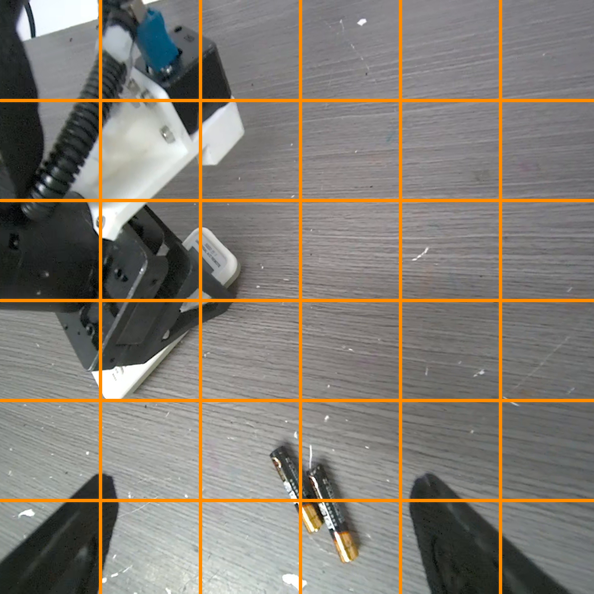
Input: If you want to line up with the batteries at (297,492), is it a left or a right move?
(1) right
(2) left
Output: 1
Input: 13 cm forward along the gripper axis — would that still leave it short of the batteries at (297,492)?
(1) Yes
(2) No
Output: 2
